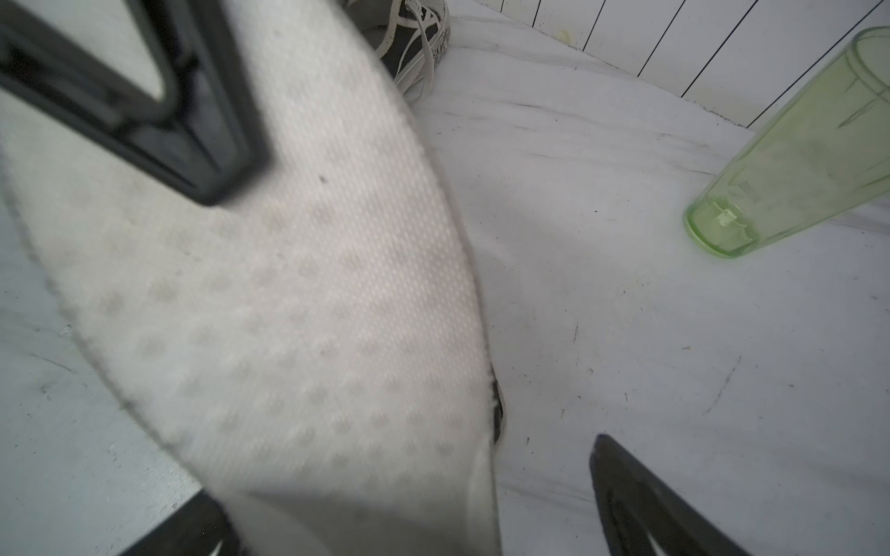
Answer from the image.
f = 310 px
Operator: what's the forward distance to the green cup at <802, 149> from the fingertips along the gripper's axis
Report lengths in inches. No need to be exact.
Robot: 6in.
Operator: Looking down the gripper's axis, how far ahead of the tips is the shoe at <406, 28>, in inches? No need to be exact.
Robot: 12in.
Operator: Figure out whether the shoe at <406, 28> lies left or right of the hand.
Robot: Left.
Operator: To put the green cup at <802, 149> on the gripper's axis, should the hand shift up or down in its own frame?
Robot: Up.
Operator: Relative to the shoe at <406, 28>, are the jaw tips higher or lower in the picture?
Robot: Lower.
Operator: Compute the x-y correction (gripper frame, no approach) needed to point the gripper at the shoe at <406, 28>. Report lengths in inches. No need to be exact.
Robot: Left: 1in, up: 6in.
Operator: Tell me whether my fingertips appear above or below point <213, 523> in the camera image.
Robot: Above.
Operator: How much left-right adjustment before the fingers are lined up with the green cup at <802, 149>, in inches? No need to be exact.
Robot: Right: 9in.
